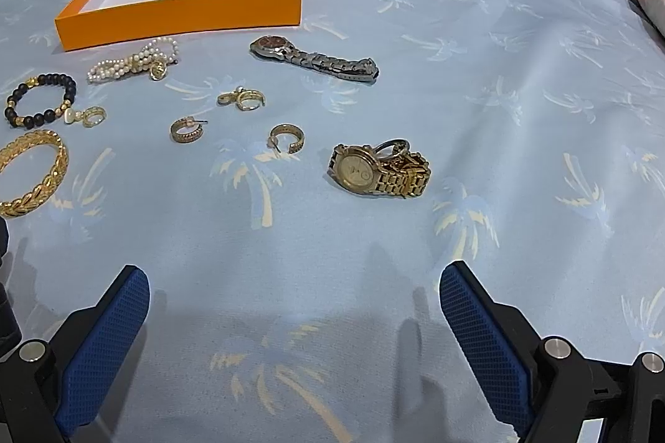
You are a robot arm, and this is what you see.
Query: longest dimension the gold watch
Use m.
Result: 0.047 meters
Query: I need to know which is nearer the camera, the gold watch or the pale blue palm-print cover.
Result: the pale blue palm-print cover
